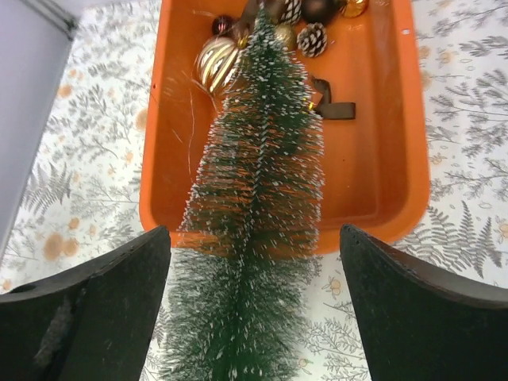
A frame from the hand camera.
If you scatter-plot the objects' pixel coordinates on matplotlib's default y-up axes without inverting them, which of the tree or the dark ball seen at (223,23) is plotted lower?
the dark ball
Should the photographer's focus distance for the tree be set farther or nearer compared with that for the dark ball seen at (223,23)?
nearer
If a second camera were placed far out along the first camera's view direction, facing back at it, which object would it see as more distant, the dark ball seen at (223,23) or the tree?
the tree
